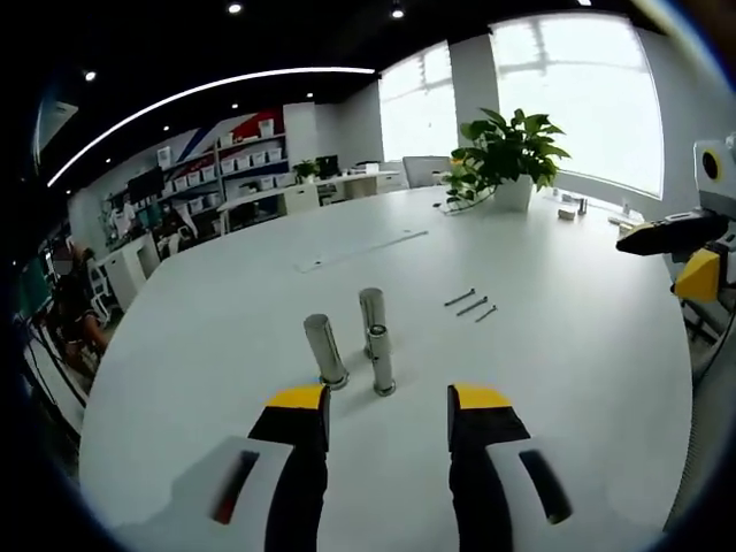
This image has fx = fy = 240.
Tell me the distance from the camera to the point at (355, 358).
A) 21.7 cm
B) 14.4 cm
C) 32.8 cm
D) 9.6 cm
A)
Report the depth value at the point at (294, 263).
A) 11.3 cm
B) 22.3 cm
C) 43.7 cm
C)
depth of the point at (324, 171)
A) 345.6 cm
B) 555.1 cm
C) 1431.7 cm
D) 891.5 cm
A)
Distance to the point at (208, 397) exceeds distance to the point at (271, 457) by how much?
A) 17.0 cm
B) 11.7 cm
B)
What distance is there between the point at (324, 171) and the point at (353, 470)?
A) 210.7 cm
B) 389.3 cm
B)
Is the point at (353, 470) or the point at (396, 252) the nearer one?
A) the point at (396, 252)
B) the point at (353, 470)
B)
